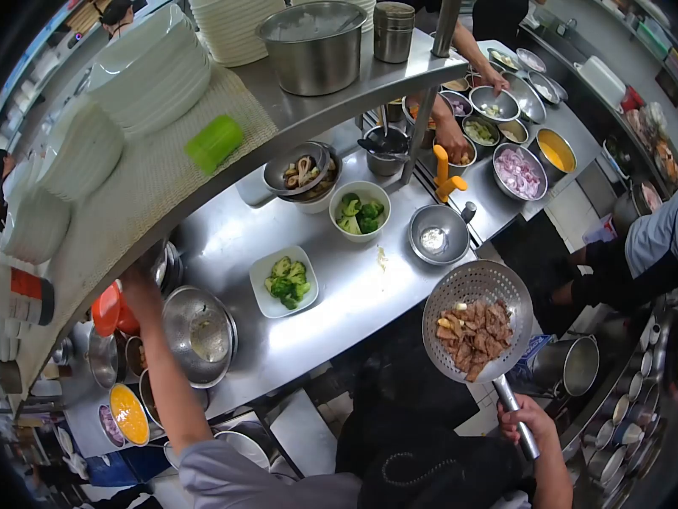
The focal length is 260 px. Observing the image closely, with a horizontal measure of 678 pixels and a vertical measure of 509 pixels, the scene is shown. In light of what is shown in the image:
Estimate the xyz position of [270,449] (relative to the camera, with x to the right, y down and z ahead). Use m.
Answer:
(-0.187, 0.511, 0.530)

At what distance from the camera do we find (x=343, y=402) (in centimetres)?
128.2

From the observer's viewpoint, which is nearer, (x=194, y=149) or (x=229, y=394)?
(x=194, y=149)

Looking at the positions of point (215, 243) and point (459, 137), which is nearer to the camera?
point (459, 137)

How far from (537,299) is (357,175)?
148.3 cm

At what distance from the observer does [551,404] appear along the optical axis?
97.9 cm

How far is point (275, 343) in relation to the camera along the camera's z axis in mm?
612

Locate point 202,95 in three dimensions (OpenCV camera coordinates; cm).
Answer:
(-18.9, -21.4, 27.1)

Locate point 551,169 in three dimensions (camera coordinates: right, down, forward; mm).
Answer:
(681, -275, 599)

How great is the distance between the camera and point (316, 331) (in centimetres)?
60.1

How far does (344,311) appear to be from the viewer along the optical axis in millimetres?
605

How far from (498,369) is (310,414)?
3.152 ft

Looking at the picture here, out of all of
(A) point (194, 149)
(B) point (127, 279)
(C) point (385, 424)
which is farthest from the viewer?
(C) point (385, 424)

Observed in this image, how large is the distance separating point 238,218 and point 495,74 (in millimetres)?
880

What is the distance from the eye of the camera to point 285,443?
1.098 meters

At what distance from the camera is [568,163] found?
56.9cm

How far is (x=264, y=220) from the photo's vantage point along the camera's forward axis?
684 millimetres

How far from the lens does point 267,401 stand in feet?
2.210

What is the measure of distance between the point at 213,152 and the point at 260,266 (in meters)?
0.411

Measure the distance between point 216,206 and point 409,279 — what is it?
57.6 cm

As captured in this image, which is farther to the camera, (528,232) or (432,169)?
(528,232)

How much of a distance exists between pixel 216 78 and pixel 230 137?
16.3 centimetres

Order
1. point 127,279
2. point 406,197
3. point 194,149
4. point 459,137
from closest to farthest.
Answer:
point 194,149, point 127,279, point 459,137, point 406,197
